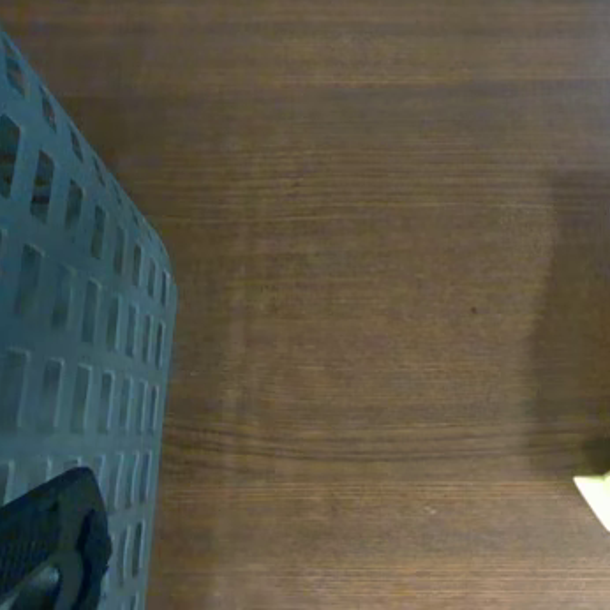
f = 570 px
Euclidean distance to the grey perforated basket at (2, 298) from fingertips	155 millimetres
